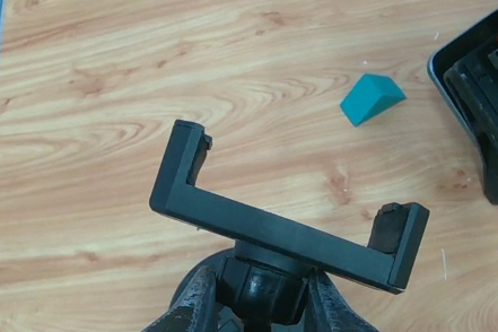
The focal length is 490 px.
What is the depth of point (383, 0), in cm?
43.8
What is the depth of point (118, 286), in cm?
38.9
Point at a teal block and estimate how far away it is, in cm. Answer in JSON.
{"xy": [372, 98], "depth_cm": 38.4}
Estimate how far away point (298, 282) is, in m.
0.13
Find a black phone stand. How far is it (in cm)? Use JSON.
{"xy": [288, 237], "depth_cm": 12.6}
